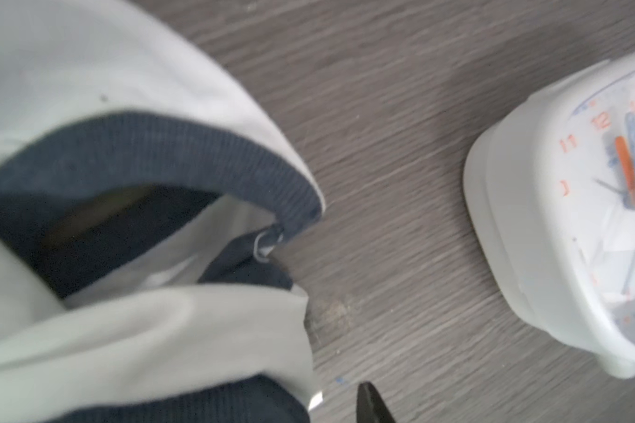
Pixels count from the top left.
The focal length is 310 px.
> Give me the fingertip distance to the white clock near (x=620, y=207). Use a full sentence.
From the end effector fingertips to the white clock near (x=620, y=207) it is 4.7 in.
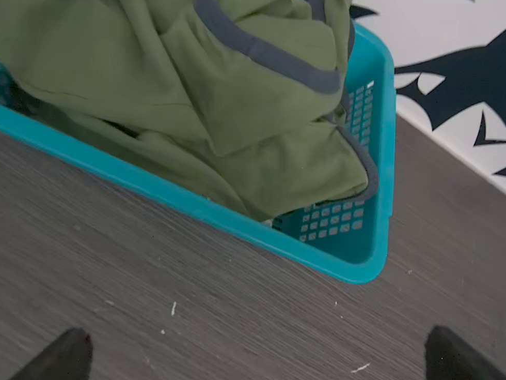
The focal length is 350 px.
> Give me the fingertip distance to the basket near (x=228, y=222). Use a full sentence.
From the end effector fingertips to the basket near (x=228, y=222) it is 5.4 in.
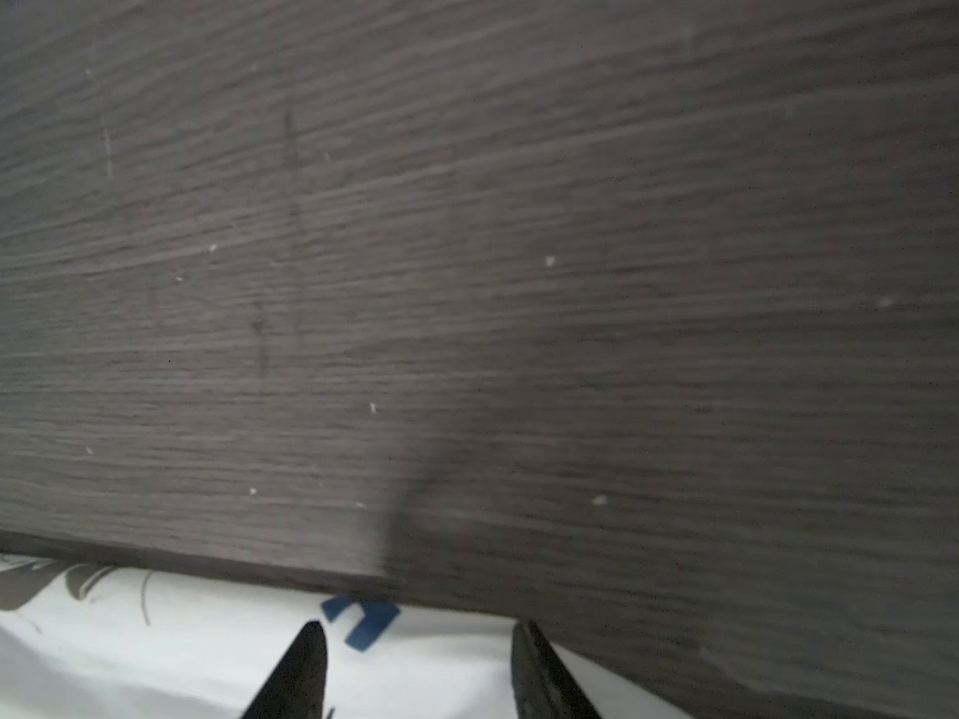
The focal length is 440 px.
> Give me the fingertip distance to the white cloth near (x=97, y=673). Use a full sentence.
From the end effector fingertips to the white cloth near (x=97, y=673) it is 5.0 in.
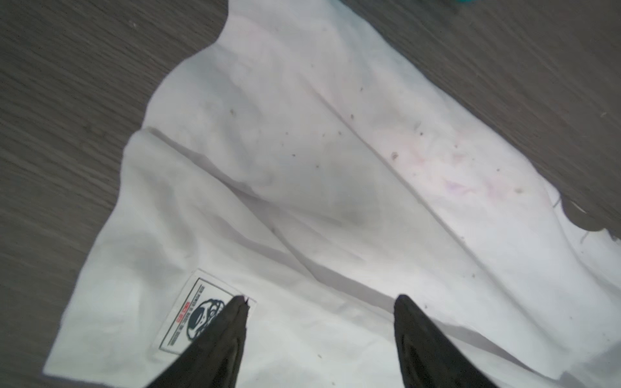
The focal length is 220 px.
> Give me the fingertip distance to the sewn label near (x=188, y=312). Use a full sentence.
From the end effector fingertips to the sewn label near (x=188, y=312) it is 3.3 in.
